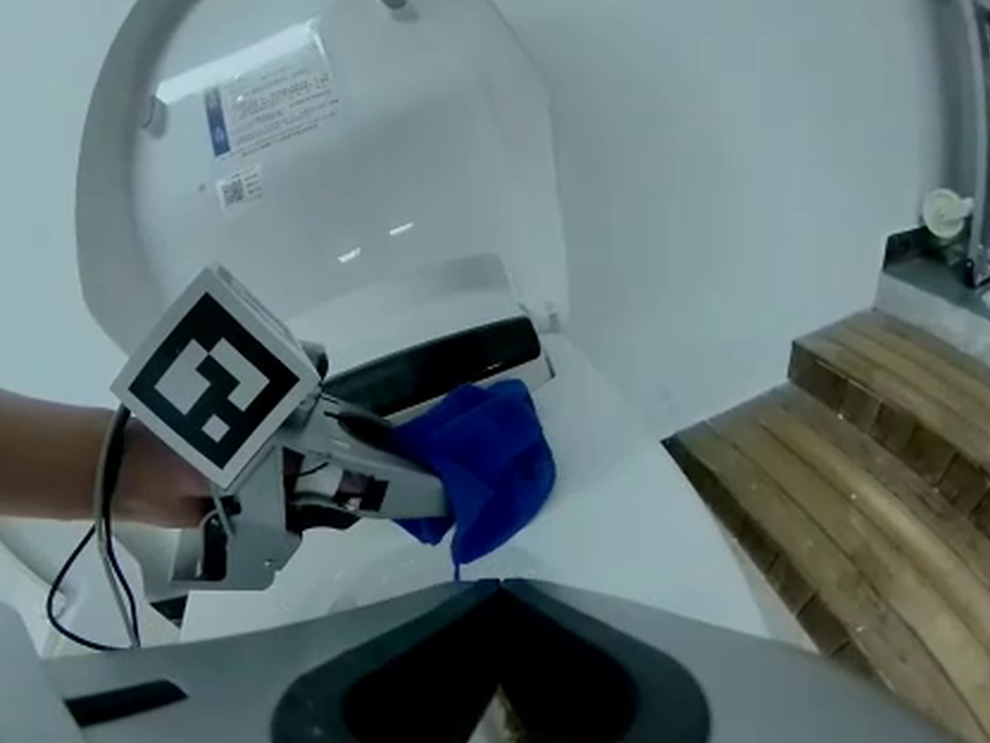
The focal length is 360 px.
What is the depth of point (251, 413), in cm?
12.5
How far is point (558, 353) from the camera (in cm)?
30.9
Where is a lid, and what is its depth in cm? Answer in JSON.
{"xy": [317, 113], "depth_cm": 26.0}
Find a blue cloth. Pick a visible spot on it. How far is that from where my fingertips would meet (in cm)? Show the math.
Where the fingertips would meet: at (472, 576), depth ≈ 10.7 cm
Blue cloth: at (481, 439), depth ≈ 21.4 cm
Forward = object depth - fingertip depth = 21.4 - 10.7 = 10.7 cm
Right of the fingertips ≈ 0.0 cm
Down from the fingertips ≈ -3.4 cm
Distance = sqrt(forward^2 + right^2 + down^2) = sqrt(10.7^2 + 0.0^2 + (-3.4)^2) = 11.2 cm
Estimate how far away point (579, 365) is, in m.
0.299
